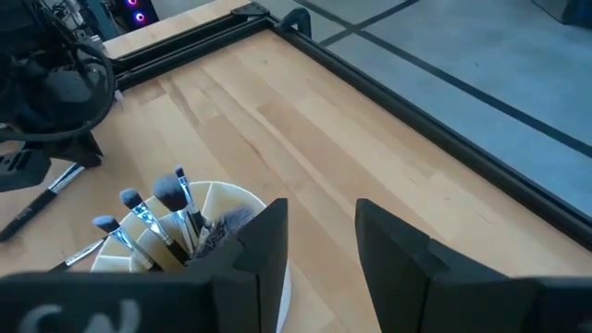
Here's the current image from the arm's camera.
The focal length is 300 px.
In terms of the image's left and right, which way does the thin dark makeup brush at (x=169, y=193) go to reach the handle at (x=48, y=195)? left
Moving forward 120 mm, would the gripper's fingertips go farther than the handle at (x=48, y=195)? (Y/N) N
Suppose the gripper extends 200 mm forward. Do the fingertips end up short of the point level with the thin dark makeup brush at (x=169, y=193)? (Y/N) N
